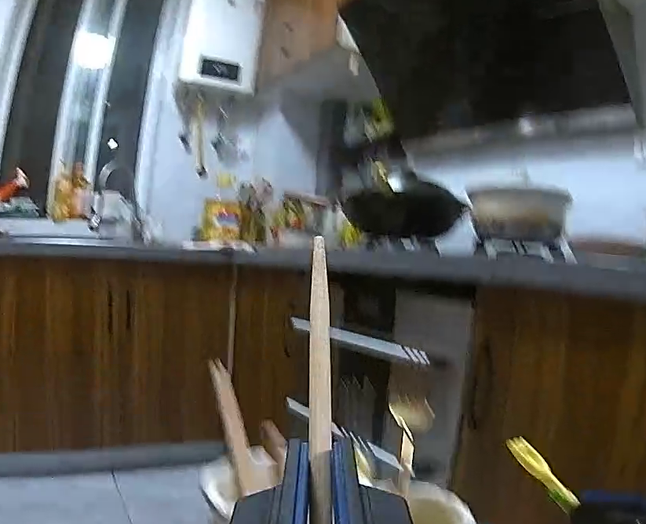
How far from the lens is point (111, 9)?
2044 millimetres

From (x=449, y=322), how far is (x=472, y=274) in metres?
0.111

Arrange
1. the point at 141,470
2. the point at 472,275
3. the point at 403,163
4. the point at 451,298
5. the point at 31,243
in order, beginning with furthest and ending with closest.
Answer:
the point at 403,163
the point at 141,470
the point at 31,243
the point at 451,298
the point at 472,275

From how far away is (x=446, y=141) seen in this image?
1573mm

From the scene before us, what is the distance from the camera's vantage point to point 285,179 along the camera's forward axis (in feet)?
7.023

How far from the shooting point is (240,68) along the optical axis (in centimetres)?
209.4

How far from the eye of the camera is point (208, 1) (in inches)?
78.44

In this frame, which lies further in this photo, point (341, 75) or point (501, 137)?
point (341, 75)

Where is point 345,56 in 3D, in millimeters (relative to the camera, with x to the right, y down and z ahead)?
(84, -758, 1664)

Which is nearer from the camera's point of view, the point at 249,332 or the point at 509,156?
the point at 509,156

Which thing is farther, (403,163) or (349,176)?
(349,176)

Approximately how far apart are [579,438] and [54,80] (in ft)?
7.840

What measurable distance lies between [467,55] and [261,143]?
1166mm

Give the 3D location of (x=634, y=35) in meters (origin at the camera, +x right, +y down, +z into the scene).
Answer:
(0.831, -0.654, 1.008)

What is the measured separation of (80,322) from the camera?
1405mm

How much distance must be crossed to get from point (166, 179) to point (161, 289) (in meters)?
0.748

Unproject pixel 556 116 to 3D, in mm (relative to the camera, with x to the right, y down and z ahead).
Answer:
(632, -420, 1180)

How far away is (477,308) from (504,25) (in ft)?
2.815

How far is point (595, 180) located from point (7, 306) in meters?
1.749

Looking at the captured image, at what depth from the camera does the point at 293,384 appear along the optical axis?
1.287 meters

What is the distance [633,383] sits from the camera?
1.702 feet

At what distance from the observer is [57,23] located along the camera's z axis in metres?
1.905

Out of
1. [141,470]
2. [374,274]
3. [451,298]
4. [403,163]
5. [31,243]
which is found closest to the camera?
[451,298]
